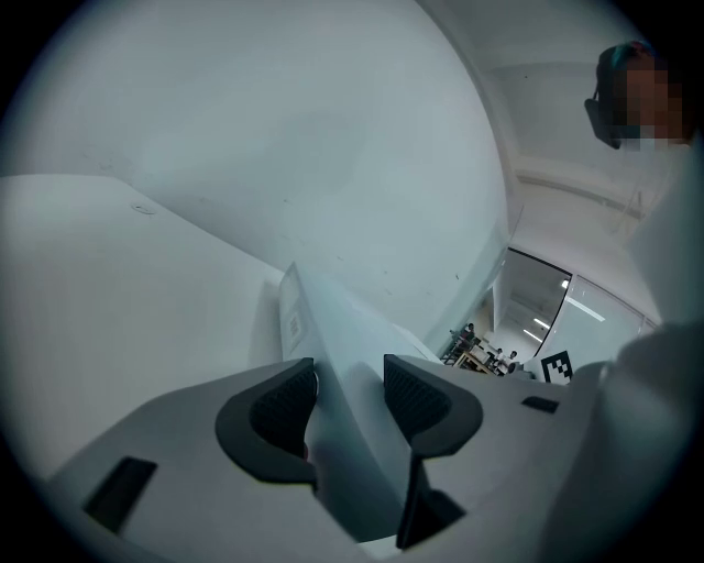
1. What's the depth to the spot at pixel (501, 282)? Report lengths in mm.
2233 mm
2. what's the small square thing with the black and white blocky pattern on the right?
a printed fiducial marker
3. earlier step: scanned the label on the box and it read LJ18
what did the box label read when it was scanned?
LJ18
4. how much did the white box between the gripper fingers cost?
i can't tell its price from a photo.
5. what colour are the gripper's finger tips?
they're black.
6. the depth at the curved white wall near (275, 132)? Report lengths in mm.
378 mm
